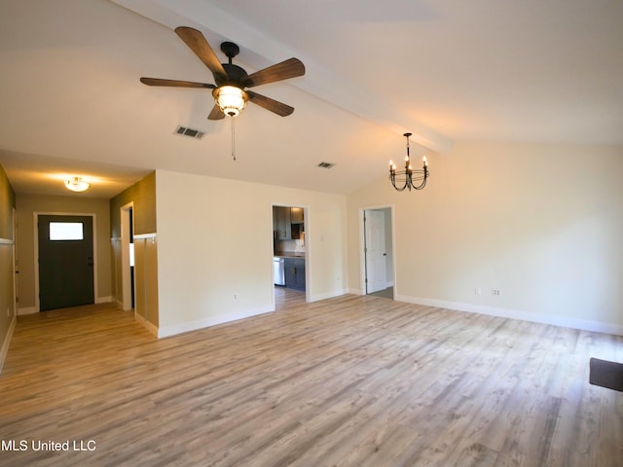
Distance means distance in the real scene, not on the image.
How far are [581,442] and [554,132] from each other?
3.54 metres

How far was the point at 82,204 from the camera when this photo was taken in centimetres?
671

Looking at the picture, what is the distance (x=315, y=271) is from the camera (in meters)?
6.49

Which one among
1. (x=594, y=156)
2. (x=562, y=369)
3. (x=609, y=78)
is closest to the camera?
(x=609, y=78)

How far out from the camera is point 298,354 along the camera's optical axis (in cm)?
354

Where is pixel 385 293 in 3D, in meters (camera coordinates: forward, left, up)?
(7.01, -1.78, -1.43)

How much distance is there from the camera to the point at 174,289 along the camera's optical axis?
4.42 meters

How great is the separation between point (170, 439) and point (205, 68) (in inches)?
118

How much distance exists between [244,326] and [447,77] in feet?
13.9

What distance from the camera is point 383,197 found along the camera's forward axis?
254 inches

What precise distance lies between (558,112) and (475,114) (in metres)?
0.78

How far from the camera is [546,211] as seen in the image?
448 cm

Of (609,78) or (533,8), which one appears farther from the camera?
(609,78)

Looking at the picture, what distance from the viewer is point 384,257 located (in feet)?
25.1

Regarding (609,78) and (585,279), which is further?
(585,279)

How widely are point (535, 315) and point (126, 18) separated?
6.14m

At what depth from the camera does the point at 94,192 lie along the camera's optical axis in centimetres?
603

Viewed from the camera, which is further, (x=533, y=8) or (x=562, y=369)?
(x=562, y=369)

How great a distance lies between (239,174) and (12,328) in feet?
14.5

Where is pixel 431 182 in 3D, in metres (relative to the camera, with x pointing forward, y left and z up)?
(5.69, -2.33, 0.99)

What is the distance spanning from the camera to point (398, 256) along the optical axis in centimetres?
621

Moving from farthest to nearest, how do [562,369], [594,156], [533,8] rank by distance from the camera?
1. [594,156]
2. [562,369]
3. [533,8]

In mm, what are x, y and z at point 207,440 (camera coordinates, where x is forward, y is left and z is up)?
(2078, 734, -1465)
